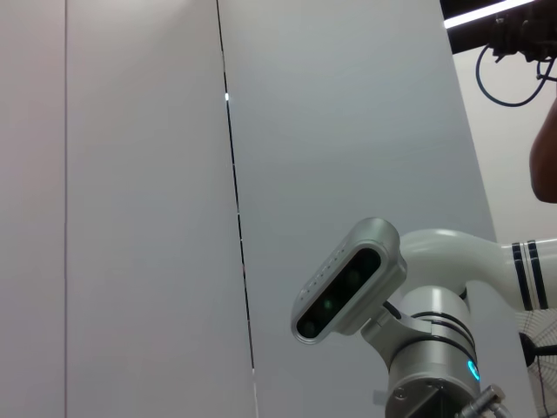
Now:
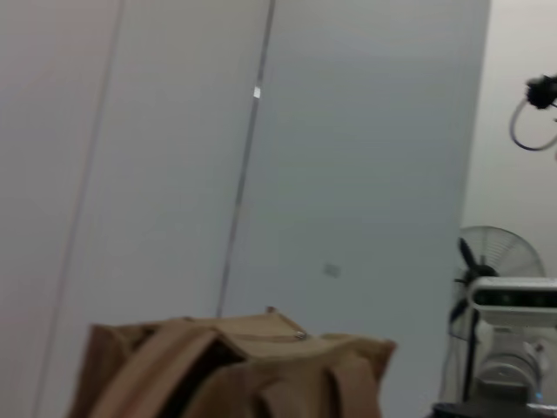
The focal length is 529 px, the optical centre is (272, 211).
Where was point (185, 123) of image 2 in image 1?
[170, 266]
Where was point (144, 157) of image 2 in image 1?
[131, 320]
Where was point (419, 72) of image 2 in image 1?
[408, 153]
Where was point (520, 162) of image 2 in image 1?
[509, 217]
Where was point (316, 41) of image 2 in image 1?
[289, 146]
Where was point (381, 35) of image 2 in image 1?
[356, 125]
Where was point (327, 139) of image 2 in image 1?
[329, 245]
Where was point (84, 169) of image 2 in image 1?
[60, 358]
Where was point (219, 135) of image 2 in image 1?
[210, 269]
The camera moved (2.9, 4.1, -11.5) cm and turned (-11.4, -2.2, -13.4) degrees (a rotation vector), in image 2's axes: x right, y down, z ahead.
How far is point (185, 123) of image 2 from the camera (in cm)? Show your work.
In image 1: (170, 266)
Lens distortion: small
Without the rotation = (170, 266) rotated by (11.4, 2.2, 13.4) degrees = (193, 139)
Parallax in y = 139 - 123 = 16 px
Pixels from centre = 139 - 211 = -72 px
Depth = (focal length * move down - pixels from centre * move ahead) / parallax = (529 * 4.1 - (-72) * (-11.5)) / 16 = (2168.9 - 828) / 16 = 1340.9 / 16 = 83.8 cm
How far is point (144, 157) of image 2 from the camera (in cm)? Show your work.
In image 1: (131, 320)
Lens distortion: small
Without the rotation = (131, 320) rotated by (11.4, 2.2, 13.4) degrees = (146, 181)
Parallax in y = 181 - 157 = 24 px
Pixels from centre = 181 - 211 = -30 px
Depth = (focal length * move down - pixels from centre * move ahead) / parallax = (529 * 4.1 - (-30) * (-11.5)) / 24 = (2168.9 - 345) / 24 = 1823.9 / 24 = 76.0 cm
